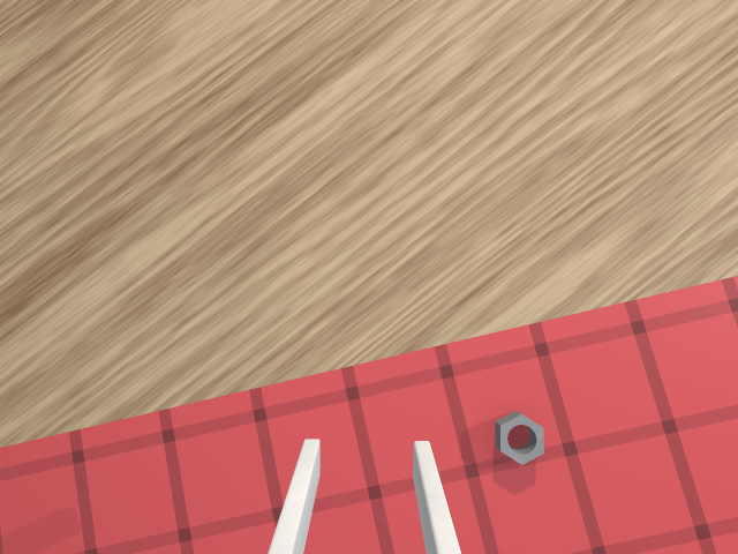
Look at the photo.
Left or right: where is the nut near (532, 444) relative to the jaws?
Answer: right
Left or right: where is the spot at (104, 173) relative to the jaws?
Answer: left
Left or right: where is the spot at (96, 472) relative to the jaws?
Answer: left
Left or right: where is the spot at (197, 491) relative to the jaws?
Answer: left
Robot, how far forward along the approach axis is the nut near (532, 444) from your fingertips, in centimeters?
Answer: 7
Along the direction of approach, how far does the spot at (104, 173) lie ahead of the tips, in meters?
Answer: 0.12
